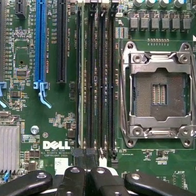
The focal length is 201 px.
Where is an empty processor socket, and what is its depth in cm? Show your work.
Location: (159, 90)
Edge pixels: (159, 51), (160, 138)
Apparent size = √((160 - 159)² + (138 - 51)²) = 87 px
Actual size ≈ 8.5 cm
Distance = focal length · actual size / apparent size = 201 · 8.5 / 87 = 19.6 cm
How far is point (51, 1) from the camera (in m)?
0.201
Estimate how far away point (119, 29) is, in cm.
20.0
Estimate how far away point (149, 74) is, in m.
0.196
